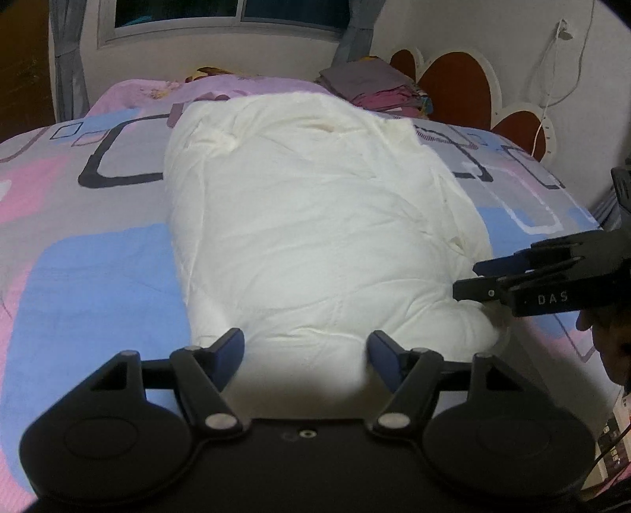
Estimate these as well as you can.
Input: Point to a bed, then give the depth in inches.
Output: <90, 276>, 8.5 inches
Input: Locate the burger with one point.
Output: I can't find the burger in this picture.
